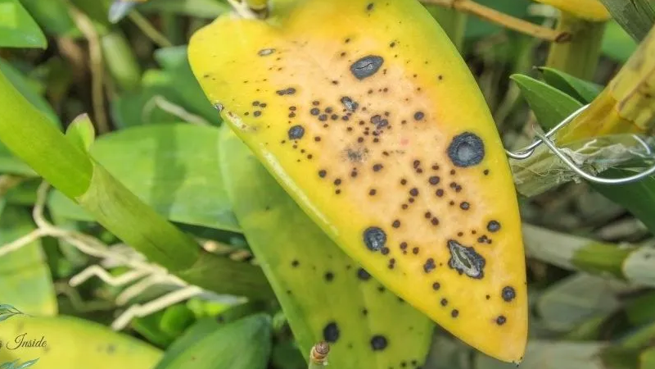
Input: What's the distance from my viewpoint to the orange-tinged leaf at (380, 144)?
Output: Roughly 23.8 centimetres.
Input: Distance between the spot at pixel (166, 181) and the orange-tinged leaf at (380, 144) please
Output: Roughly 9.9 centimetres.
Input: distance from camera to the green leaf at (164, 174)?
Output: Roughly 31.6 centimetres.
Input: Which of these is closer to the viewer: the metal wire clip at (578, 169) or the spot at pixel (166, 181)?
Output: The metal wire clip at (578, 169).
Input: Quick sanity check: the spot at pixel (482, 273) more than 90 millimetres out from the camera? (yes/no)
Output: Yes.
